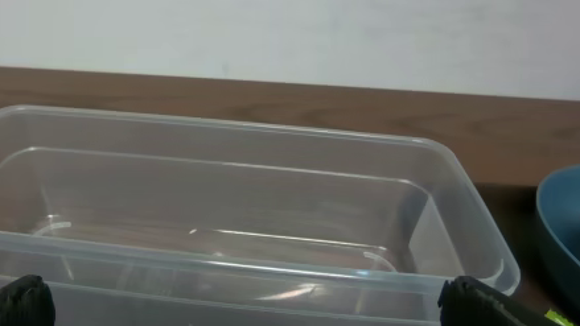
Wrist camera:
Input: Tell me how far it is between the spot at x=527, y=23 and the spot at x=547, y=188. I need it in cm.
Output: 30.4 cm
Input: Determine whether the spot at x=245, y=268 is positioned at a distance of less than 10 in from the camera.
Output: Yep
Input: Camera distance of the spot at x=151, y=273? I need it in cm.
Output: 19.9 cm
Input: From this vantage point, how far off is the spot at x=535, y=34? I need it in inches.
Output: 23.0 in
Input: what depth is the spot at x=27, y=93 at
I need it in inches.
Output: 20.6 in
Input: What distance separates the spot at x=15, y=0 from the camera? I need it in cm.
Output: 53.1 cm
